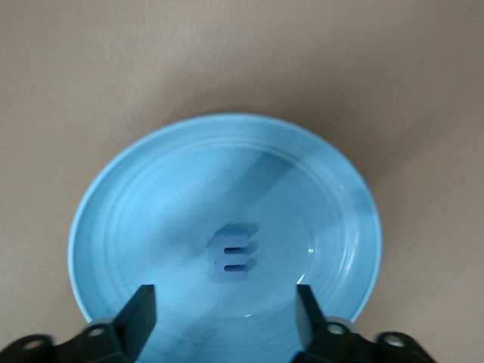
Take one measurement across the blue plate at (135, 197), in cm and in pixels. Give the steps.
Actual size ≈ 19.0 cm
Edges: (69, 238), (380, 238)
Size in the image = 380 − 69 = 311 px
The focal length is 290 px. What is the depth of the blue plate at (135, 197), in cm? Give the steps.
Depth = focal length × actual size ÷ size in the image = 290 × 19.0 ÷ 311 = 17.7 cm
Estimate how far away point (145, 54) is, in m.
0.167
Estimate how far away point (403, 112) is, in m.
0.192
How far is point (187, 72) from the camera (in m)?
0.172
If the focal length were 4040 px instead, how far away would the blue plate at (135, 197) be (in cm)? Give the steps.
Depth = focal length × actual size ÷ size in the image = 4040 × 19.0 ÷ 311 = 246.8 cm
